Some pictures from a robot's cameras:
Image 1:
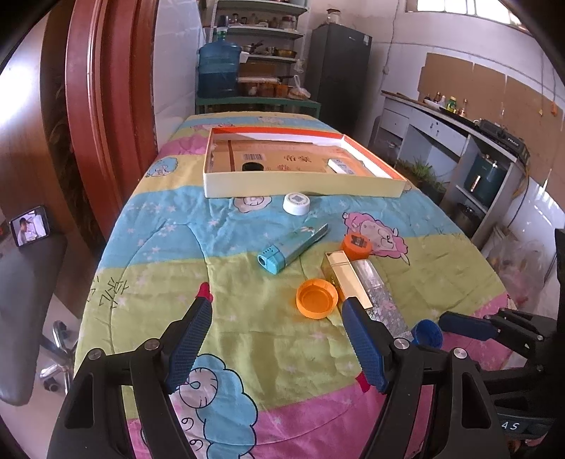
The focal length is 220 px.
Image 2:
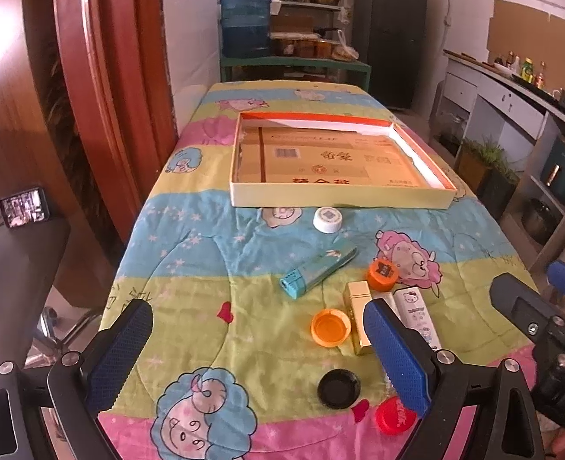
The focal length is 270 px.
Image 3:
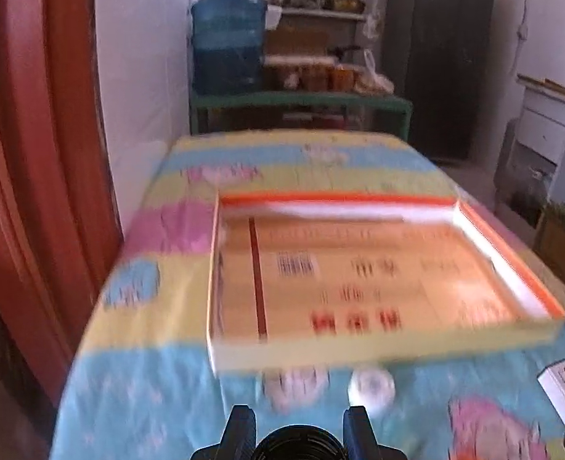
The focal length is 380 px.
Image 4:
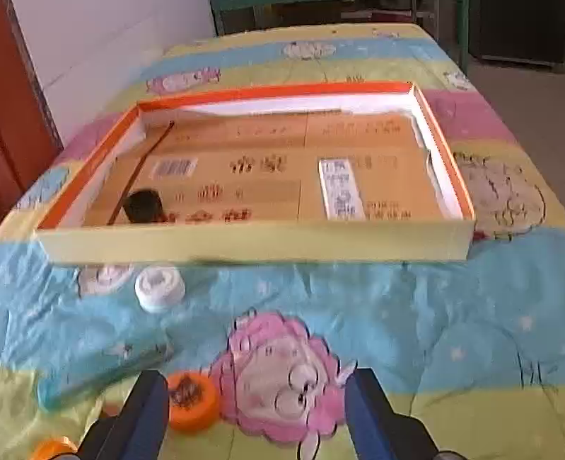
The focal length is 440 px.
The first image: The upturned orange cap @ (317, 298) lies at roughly 15.9 cm from the camera.
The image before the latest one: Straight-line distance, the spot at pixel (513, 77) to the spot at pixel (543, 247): 136.4 cm.
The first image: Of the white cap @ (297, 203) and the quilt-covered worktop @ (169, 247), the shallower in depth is the quilt-covered worktop.
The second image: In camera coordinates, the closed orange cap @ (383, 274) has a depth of 22.9 cm.
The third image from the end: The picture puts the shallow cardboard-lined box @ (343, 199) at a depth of 30.3 cm.
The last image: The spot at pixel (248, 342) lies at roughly 23.0 cm from the camera.
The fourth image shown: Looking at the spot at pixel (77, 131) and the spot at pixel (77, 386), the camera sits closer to the spot at pixel (77, 386).
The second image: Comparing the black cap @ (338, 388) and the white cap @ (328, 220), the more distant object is the white cap.
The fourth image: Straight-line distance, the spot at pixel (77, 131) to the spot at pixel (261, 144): 28.3 cm.
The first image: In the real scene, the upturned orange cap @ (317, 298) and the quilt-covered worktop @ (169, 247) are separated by 13.7 cm, point to point.
